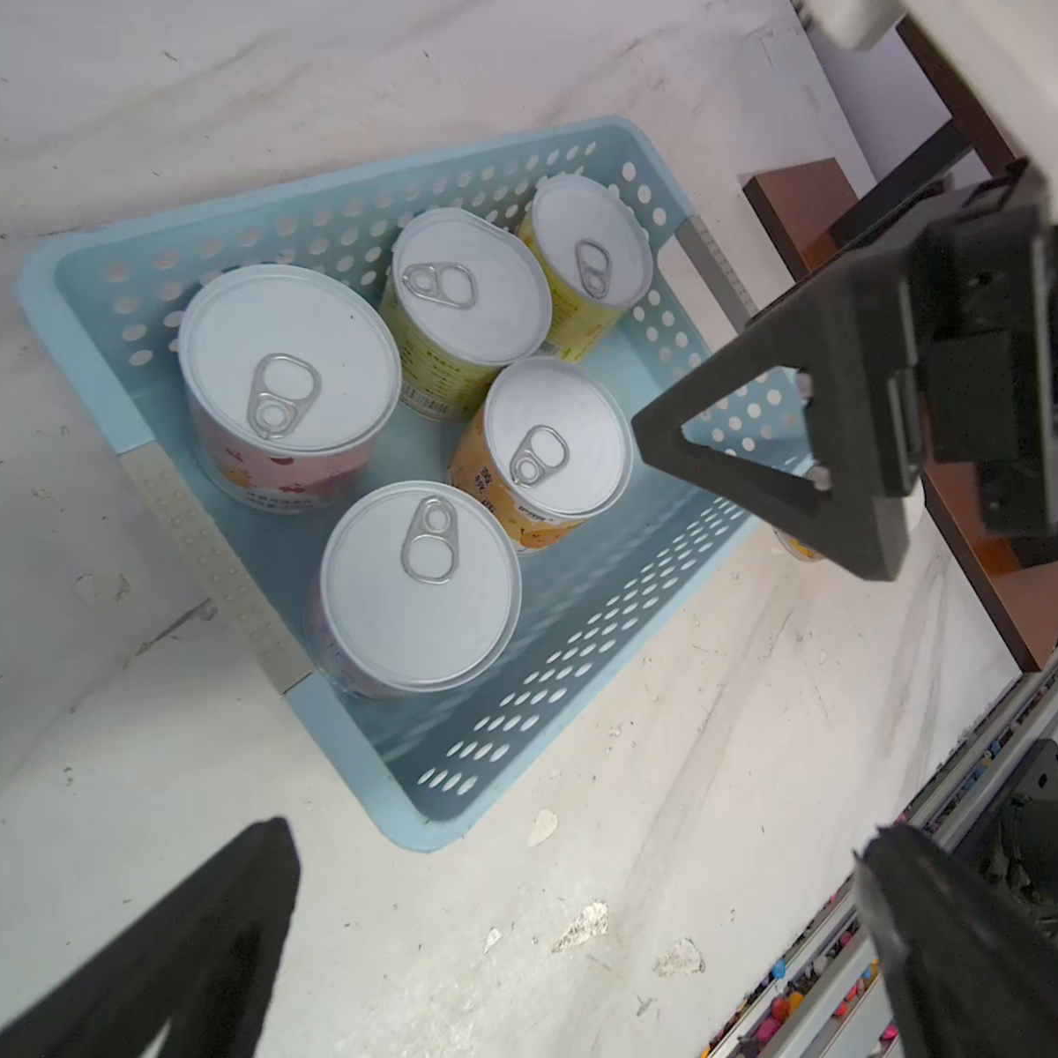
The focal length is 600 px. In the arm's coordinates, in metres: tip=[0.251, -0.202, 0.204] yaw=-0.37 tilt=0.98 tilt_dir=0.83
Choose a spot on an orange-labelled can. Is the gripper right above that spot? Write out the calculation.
Orange-labelled can: pixel (556, 439)
Spot straight below the gripper: (424, 831)
Error right in the picture: about 0.048 m
Error up in the picture: about 0.150 m
Picture right, in the arm's axes = (cos(yaw), sin(yaw)) = (cos(-0.37), sin(-0.37)) = (0.932, -0.362)
Picture up, in the arm's axes = (-sin(yaw), cos(yaw)) = (0.362, 0.932)
Move = error right * picture right + error up * picture up = 0.048 * (0.932, -0.362) + 0.150 * (0.362, 0.932) = (0.099, 0.122) m
New position = tip + move = (0.251, -0.202) + (0.099, 0.122) = (0.350, -0.080) m
Length of the move = sqrt(0.099^2 + 0.122^2) = 0.157 m
Lined up (within 0.02 m)? 0.157 >= 0.02, so no
